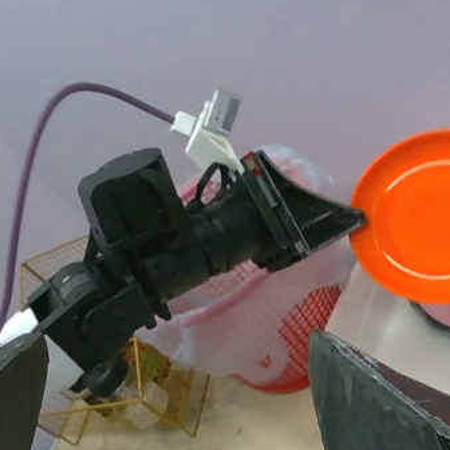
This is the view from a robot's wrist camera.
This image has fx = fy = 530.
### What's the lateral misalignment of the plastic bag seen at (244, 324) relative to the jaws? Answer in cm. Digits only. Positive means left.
-6.6

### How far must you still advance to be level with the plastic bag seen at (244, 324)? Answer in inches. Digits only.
8.7

